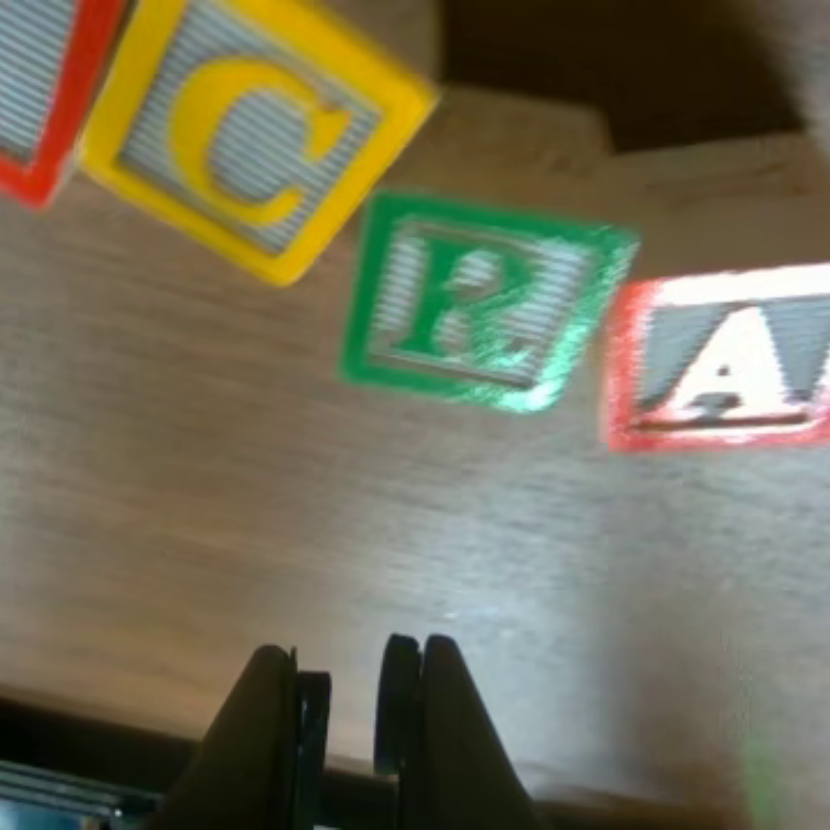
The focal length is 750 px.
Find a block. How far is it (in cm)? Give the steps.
Location: (259, 114)
Edge pixels: (122, 44), (367, 187)
Size in the image = sqrt((367 - 122)**2 + (187 - 44)**2) = 284 px
Physical size ~ 2.9 cm
Depth = focal length * physical size / size in the image = 750 * 2.9 / 284 = 7.7 cm
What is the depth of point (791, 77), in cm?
9.6
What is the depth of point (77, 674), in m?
0.266
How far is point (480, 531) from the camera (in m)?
0.174
